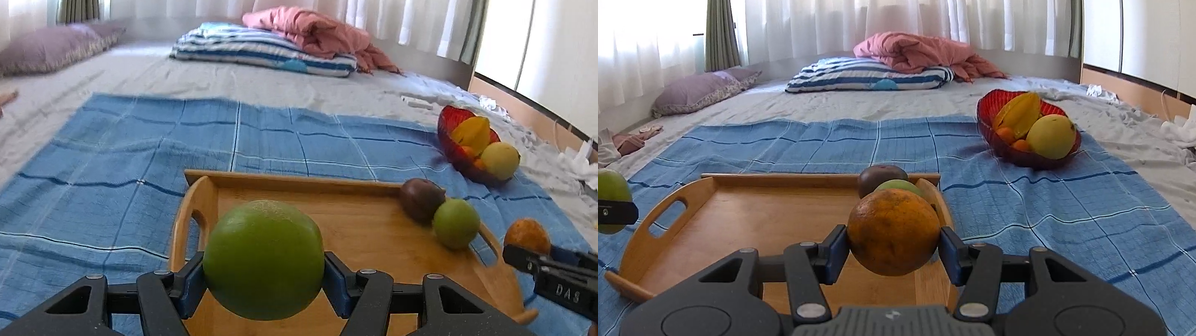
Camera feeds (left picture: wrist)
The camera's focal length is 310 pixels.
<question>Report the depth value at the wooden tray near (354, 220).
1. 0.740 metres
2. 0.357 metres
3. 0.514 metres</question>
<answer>2</answer>
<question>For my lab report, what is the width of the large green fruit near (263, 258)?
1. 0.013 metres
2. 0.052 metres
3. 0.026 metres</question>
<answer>2</answer>
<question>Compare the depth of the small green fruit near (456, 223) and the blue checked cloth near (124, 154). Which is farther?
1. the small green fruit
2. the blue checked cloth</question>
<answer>2</answer>
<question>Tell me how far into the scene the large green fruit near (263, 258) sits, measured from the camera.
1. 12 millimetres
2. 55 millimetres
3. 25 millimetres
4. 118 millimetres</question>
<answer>4</answer>
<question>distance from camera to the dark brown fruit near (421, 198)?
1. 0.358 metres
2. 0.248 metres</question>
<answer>1</answer>
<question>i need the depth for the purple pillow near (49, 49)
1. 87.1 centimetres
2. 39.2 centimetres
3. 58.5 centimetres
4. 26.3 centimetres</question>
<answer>1</answer>
